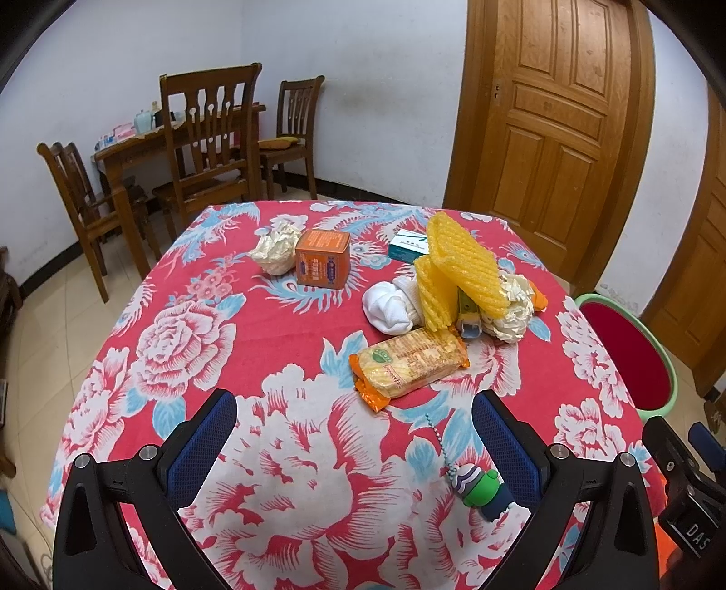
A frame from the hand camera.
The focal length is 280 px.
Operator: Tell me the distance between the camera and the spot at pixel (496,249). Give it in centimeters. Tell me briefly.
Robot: 38.5 centimetres from the camera.
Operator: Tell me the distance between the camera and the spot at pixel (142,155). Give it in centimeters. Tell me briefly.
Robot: 72.9 centimetres from the camera.
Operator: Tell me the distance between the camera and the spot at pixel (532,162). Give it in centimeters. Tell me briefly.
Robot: 115.5 centimetres from the camera.
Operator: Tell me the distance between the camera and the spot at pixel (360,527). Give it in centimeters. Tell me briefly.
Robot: 12.9 centimetres from the camera.
